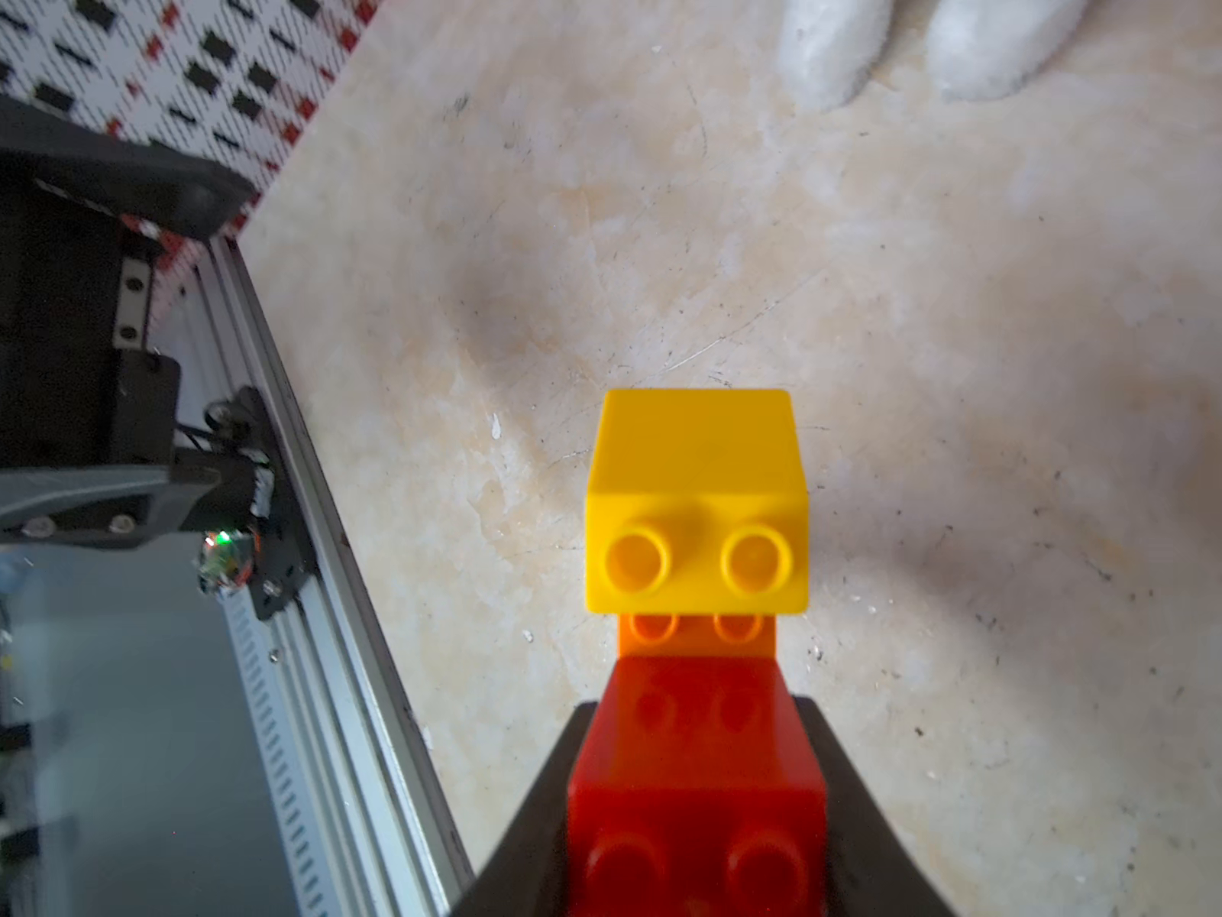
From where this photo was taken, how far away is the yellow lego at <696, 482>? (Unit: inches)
About 3.0 inches
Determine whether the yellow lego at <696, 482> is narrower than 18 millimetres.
No
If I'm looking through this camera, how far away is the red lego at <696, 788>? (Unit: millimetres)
About 61 millimetres
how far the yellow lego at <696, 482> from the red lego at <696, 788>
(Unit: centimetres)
About 3.6 centimetres
